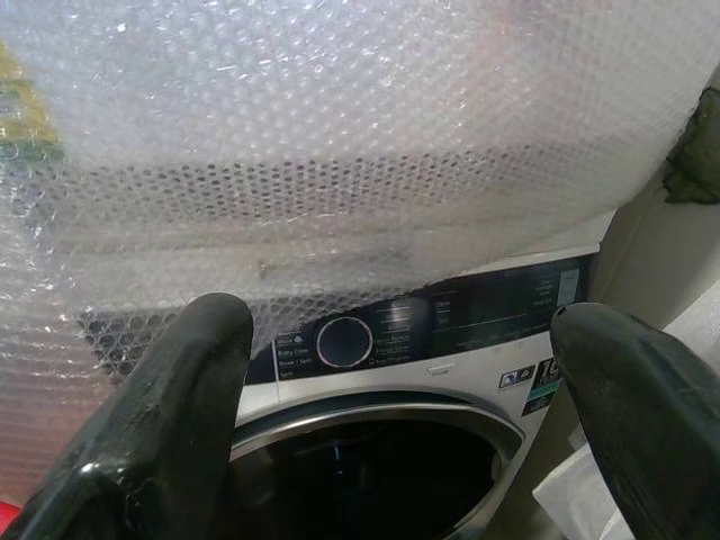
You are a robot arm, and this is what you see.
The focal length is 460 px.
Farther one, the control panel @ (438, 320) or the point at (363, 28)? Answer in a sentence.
Between the control panel @ (438, 320) and the point at (363, 28), the greater distance from the camera belongs to the control panel @ (438, 320).

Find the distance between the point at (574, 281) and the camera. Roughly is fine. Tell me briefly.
The point at (574, 281) sits 45 cm from the camera.

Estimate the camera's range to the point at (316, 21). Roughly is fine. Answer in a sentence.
Seen from the camera, the point at (316, 21) lies at a depth of 21 cm.

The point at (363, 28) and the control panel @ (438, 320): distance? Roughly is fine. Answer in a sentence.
The distance separating the point at (363, 28) and the control panel @ (438, 320) is roughly 26 cm.

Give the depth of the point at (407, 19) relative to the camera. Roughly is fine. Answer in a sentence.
Along the camera's viewing axis, the point at (407, 19) is 22 cm out.

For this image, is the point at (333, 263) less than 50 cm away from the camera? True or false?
true

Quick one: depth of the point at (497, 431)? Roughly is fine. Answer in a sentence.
The camera sees the point at (497, 431) at a depth of 49 cm.

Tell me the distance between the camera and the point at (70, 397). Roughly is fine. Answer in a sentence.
The z-distance from the camera to the point at (70, 397) is 26 cm.

